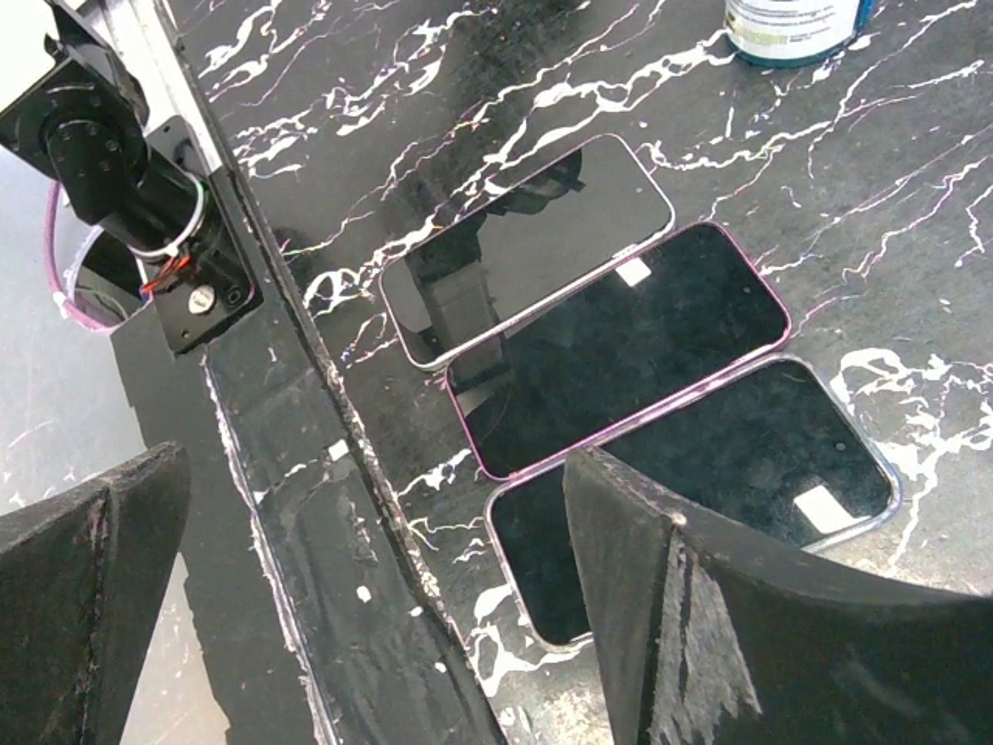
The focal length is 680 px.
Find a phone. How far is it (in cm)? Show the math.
Position in the image: (588, 210)
Opposite edges: (395, 327), (648, 175)
Apparent size = √((648 - 395)² + (327 - 175)²) = 295 px
Real size ≈ 14.8 cm
Distance from the camera = focal length × real size / apparent size = 680 × 14.8 / 295 = 34.1 cm
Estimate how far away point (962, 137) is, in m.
0.284
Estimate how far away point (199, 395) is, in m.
0.410
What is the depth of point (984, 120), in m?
0.283
